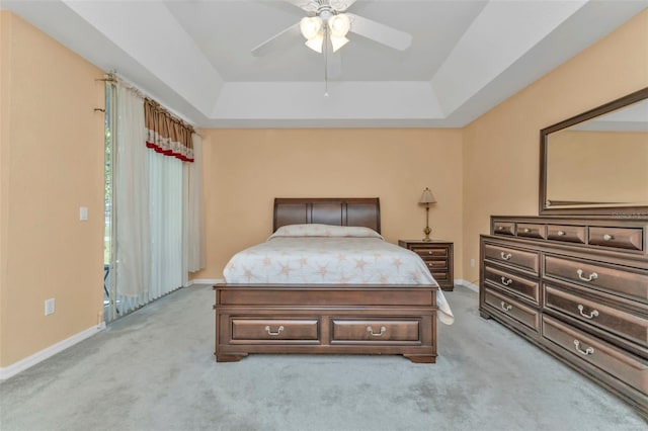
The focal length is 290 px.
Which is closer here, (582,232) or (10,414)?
(10,414)

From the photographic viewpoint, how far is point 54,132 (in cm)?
232

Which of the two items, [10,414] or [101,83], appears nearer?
[10,414]

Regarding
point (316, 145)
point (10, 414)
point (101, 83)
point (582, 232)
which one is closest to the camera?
point (10, 414)

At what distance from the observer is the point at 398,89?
4.12 m

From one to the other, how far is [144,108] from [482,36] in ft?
11.9

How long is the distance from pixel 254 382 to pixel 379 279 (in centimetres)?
112

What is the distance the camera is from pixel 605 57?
7.47ft

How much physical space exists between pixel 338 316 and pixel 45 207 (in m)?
2.44

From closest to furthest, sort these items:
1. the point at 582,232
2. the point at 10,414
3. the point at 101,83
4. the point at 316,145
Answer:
the point at 10,414 → the point at 582,232 → the point at 101,83 → the point at 316,145

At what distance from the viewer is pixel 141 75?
9.56 ft

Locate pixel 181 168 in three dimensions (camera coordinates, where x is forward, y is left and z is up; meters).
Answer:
(4.25, 2.11, 0.70)

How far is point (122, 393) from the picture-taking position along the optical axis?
1777mm

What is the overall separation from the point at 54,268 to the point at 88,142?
3.80 ft

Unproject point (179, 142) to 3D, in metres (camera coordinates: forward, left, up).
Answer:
(3.94, 1.98, 1.01)

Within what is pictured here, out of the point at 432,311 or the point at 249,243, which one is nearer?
the point at 432,311

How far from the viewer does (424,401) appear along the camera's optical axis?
66.9 inches

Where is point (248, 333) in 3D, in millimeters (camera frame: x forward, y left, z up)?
(2154, 568, -888)

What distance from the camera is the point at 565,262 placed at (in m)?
2.10

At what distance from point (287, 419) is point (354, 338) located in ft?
2.48

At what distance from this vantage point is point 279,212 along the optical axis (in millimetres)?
4477

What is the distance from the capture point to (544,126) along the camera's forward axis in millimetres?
2934

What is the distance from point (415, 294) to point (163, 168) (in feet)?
11.4
